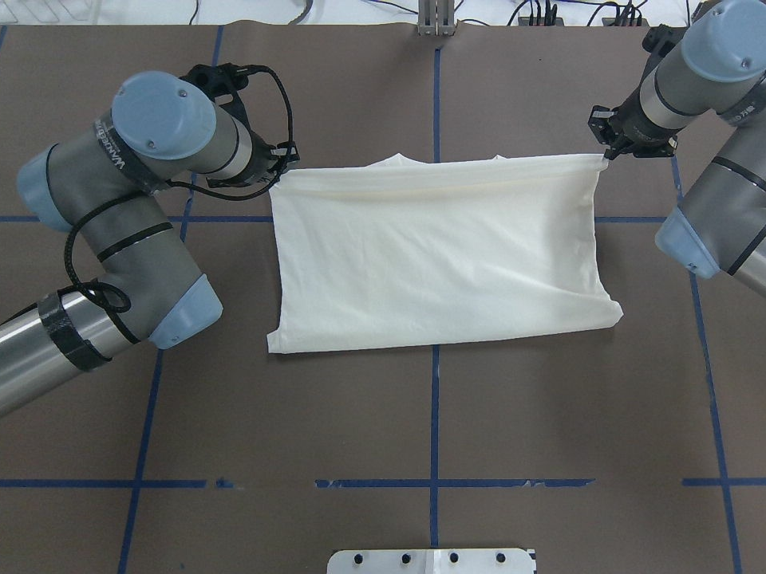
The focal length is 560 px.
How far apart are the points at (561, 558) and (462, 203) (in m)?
0.52
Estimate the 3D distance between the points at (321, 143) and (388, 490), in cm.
56.8
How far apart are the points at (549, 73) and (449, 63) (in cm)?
18.1
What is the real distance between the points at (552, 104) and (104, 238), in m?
0.73
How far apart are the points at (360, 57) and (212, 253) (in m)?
0.45
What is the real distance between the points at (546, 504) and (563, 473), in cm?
4.7
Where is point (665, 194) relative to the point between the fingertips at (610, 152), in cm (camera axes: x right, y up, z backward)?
11.5, -5.0, -8.1
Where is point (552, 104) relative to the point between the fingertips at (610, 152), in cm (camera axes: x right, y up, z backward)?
-6.1, 11.9, -13.9
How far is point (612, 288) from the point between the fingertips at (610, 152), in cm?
20.6
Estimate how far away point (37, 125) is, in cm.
95.0
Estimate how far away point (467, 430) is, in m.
0.79
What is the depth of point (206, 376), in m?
0.80
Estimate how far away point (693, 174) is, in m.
0.94
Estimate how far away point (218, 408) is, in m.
0.79
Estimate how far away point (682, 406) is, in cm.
79.4
